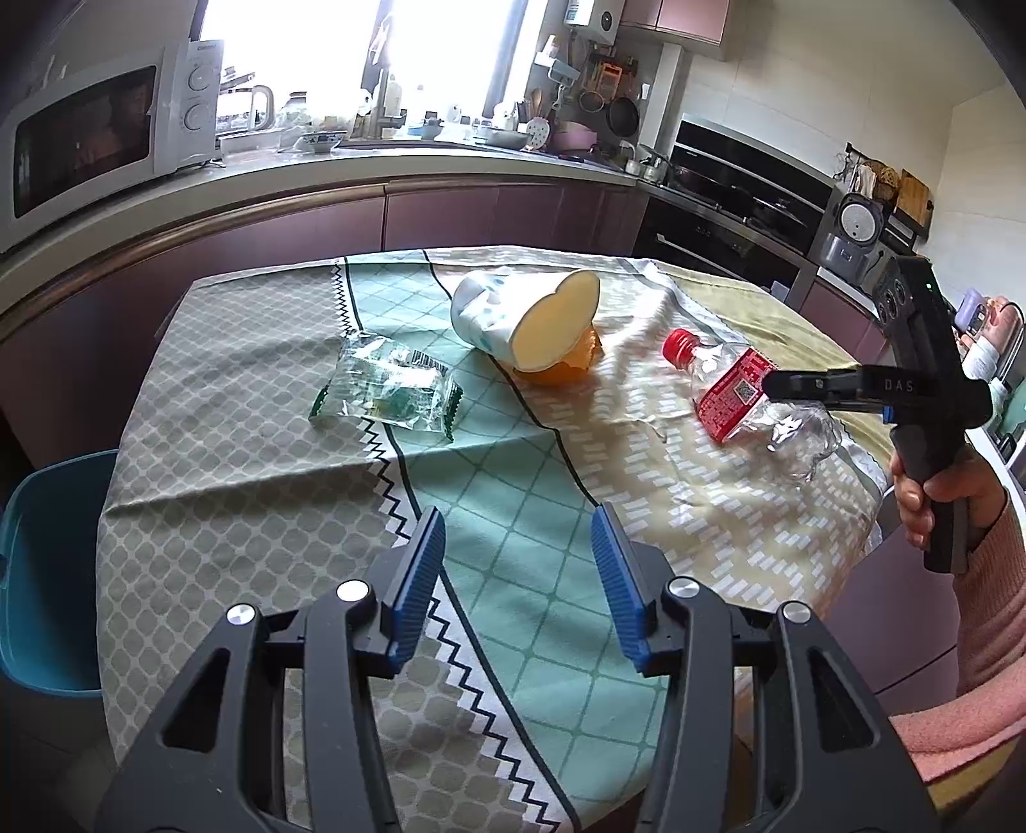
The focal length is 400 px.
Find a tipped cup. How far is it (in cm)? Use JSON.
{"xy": [519, 320], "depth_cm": 20.7}
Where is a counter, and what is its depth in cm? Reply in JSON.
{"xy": [410, 163], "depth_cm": 59.6}
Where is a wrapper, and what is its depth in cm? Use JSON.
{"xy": [384, 387], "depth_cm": 20.7}
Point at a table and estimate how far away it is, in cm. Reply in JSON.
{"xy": [212, 462], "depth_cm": 15.4}
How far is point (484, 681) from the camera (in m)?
0.12
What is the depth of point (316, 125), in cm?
76.8
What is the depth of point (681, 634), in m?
0.07
